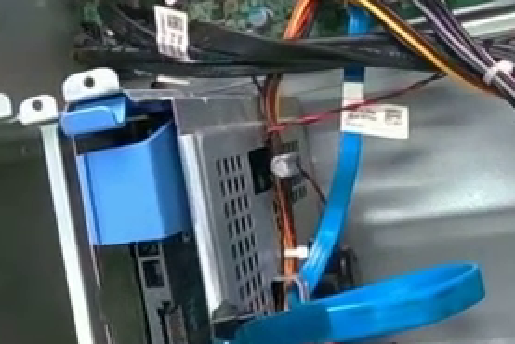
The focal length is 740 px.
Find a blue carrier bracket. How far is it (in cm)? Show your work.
Position in the image: (411, 302)
Edge pixels: (342, 293), (356, 341)
Size in the image = sqrt((356 - 342)**2 + (341 - 293)**2) = 50 px
Actual size ~ 1.1 cm
Depth = focal length * actual size / size in the image = 740 * 1.1 / 50 = 16.3 cm
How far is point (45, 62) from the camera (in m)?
0.316
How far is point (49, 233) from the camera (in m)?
0.309
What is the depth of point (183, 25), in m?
0.263
